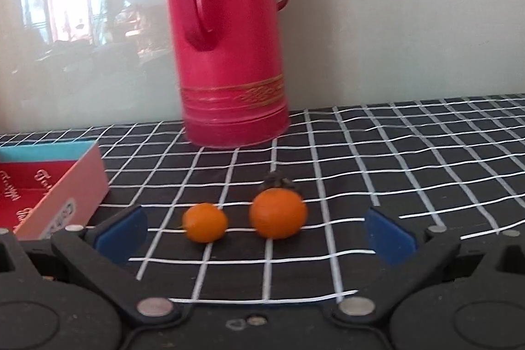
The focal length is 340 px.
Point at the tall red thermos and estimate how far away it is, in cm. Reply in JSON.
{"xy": [227, 19], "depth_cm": 36.7}
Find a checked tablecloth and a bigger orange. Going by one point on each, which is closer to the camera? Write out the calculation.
Checked tablecloth: at (449, 166), depth ≈ 30.9 cm
Bigger orange: at (277, 214), depth ≈ 23.4 cm
Depths: 23.4 < 30.9
Answer: bigger orange
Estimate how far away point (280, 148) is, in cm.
39.8
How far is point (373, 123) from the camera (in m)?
0.438
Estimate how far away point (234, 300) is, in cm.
19.2
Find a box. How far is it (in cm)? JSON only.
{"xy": [4, 198], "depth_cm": 31.4}
